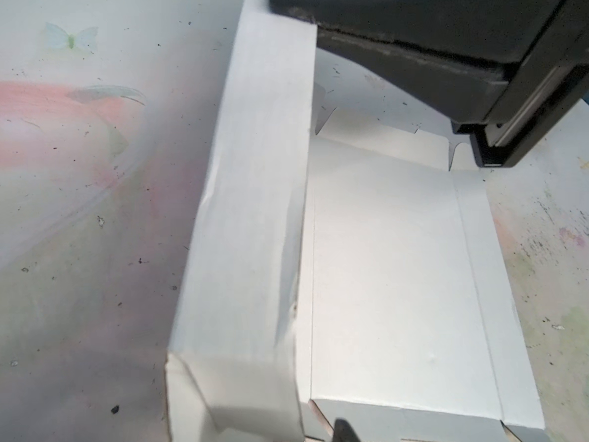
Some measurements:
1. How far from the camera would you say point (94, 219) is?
~8.1 inches
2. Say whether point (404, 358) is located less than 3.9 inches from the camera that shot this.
no
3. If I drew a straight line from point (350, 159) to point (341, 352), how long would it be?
~6.2 inches
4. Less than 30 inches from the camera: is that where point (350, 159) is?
yes
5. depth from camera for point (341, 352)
~8.3 inches
